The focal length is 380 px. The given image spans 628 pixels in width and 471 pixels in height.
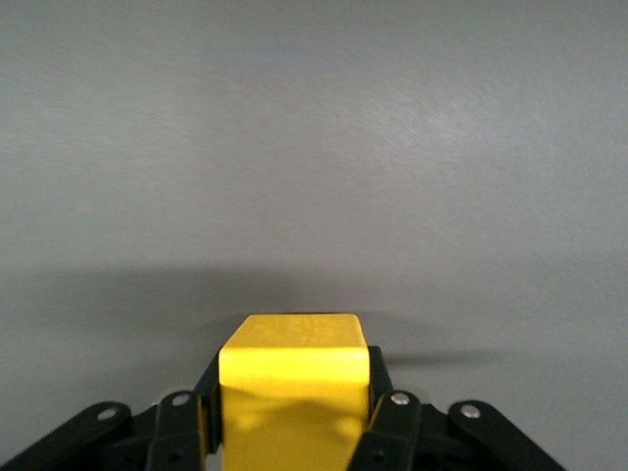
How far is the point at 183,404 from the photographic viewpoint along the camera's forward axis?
0.11 m

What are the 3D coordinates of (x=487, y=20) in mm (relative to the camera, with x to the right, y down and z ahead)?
(82, -104, 180)

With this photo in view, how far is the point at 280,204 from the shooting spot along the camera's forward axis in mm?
185

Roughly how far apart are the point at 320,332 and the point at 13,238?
0.16 m

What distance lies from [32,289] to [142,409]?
8.0cm

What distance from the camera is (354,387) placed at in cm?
12.1

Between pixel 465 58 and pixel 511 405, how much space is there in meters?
0.18

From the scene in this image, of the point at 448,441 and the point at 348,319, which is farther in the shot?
the point at 348,319

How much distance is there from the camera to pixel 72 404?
0.19 m

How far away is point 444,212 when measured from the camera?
18.7cm

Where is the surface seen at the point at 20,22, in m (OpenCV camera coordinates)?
(-0.137, -0.099, 0.175)

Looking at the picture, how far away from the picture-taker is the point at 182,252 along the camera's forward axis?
0.18 metres

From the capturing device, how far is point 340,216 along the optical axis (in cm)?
18.6

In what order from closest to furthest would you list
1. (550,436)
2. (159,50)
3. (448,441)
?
(448,441), (159,50), (550,436)

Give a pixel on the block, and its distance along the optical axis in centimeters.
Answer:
(292, 388), 12.0 centimeters

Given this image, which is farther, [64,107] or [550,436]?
[550,436]

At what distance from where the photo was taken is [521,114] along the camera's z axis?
184 mm
